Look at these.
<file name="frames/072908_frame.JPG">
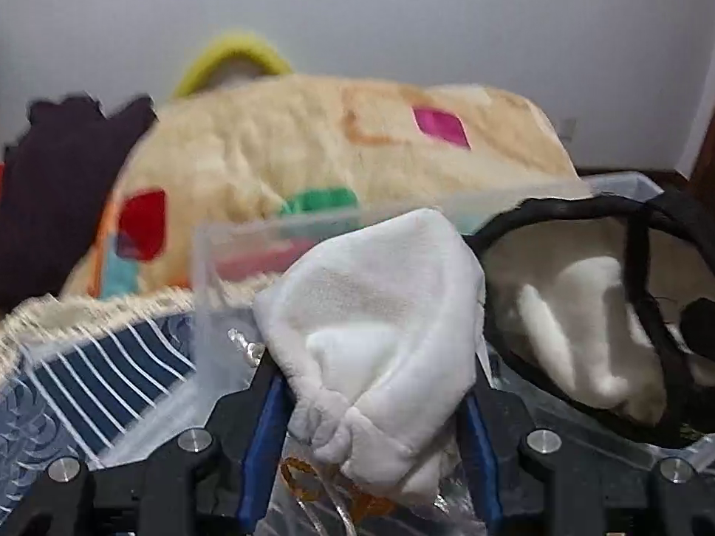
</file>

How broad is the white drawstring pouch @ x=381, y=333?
4.1 centimeters
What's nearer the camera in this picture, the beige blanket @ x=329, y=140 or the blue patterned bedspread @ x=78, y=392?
the blue patterned bedspread
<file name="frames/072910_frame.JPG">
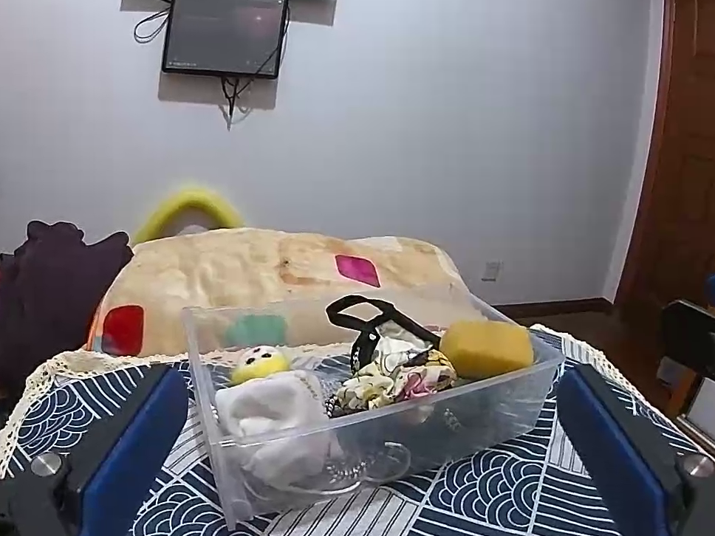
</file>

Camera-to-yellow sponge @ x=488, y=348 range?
29.5 centimeters
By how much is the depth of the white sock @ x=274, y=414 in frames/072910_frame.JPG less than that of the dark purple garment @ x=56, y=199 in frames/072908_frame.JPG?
23.4 centimeters
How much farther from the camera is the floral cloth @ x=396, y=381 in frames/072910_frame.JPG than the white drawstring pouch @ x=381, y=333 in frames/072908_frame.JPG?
17.0 centimeters
